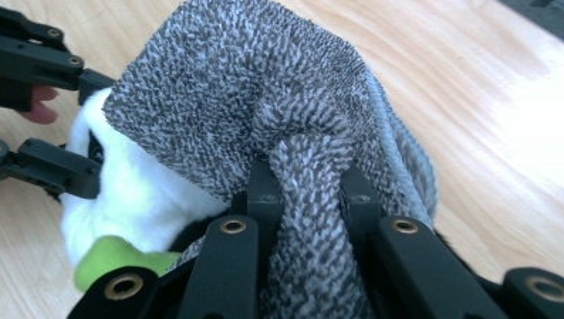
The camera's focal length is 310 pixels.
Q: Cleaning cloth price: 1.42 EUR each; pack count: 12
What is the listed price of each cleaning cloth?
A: 1.42 EUR
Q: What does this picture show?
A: Black gripper jaws pinch a speckled grey cloth over a white, black and green plush item on a light wooden surface, with another black gripper at the left.
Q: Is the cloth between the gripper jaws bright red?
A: No, it's speckled grey.
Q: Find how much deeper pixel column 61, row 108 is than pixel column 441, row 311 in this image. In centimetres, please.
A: Roughly 20.7 cm
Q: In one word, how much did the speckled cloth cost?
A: Unknown
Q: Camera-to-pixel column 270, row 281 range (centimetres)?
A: Roughly 7.3 cm
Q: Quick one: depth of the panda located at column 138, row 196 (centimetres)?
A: Roughly 13.2 cm
